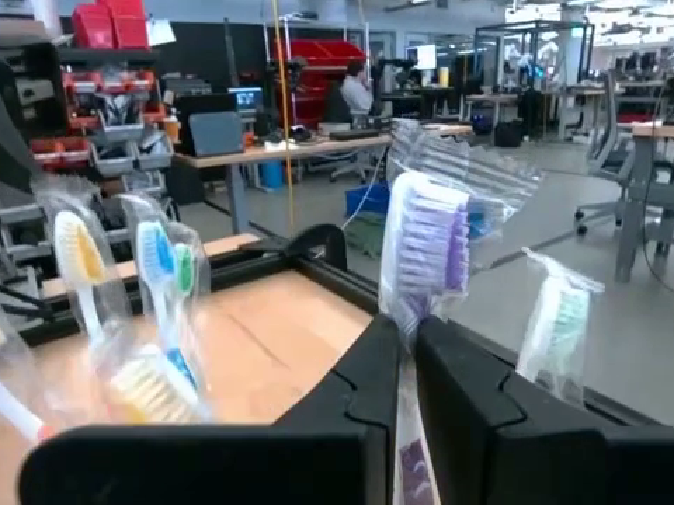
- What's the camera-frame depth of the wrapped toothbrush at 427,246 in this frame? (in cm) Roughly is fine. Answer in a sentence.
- The distance from the camera to the wrapped toothbrush at 427,246 is 10 centimetres.
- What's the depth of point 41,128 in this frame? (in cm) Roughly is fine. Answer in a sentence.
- The distance from the camera to point 41,128 is 28 centimetres.
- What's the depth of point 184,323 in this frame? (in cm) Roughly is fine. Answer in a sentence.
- The distance from the camera to point 184,323 is 23 centimetres.
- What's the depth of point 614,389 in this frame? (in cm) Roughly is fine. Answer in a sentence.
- The distance from the camera to point 614,389 is 159 centimetres.
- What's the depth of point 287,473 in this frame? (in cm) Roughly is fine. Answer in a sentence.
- The distance from the camera to point 287,473 is 4 centimetres.
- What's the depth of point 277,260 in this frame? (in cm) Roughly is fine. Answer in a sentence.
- The distance from the camera to point 277,260 is 60 centimetres.
